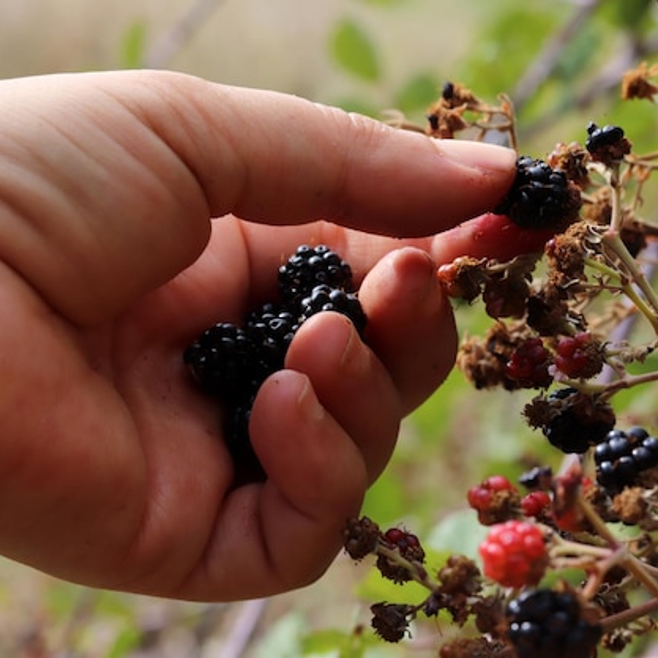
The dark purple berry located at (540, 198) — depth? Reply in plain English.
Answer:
In camera coordinates, the dark purple berry located at (540, 198) has a depth of 403 mm.
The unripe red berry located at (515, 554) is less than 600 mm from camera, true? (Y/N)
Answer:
Y.
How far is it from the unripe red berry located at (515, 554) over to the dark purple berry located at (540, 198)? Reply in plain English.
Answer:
A string stretched from the unripe red berry located at (515, 554) to the dark purple berry located at (540, 198) would measure 116 mm.
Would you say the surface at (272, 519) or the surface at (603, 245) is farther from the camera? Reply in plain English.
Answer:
For the surface at (272, 519) versus the surface at (603, 245), the deeper object is the surface at (272, 519).
